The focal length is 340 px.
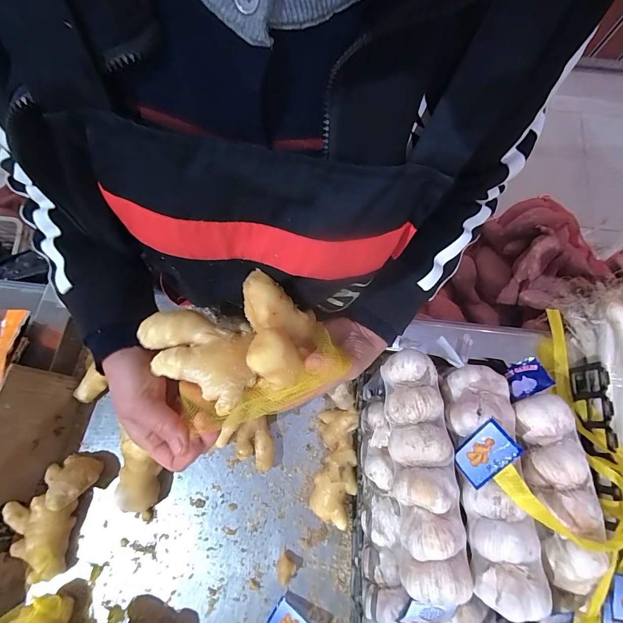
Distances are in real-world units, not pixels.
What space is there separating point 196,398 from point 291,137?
8.73 inches

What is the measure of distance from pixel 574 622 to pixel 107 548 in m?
0.52

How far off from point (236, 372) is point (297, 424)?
0.785 feet

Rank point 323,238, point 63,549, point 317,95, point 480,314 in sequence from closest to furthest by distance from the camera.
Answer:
point 317,95, point 323,238, point 63,549, point 480,314

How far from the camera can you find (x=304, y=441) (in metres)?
0.49

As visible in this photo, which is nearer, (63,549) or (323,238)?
(323,238)

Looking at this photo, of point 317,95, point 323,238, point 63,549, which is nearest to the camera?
point 317,95

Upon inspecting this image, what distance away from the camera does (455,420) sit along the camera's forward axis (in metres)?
0.37

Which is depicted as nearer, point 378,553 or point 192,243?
point 192,243

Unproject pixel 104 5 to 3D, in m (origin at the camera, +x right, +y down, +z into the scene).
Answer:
(-0.097, -0.144, 0.160)

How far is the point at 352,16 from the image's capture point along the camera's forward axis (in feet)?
0.55

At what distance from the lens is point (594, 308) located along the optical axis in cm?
48.6

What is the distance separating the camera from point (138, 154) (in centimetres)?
20.3

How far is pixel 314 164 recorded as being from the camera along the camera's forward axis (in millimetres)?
210

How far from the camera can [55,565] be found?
409mm

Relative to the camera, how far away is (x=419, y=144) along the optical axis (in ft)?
0.68

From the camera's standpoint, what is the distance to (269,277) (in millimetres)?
289

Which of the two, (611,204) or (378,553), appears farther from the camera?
(611,204)

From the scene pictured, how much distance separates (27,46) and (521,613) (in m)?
0.51

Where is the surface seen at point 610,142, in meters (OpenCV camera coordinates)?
(1.373, -0.775, 1.566)

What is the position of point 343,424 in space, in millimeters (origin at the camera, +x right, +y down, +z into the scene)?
(43, 152, 462)

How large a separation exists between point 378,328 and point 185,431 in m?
0.22

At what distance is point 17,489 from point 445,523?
498mm
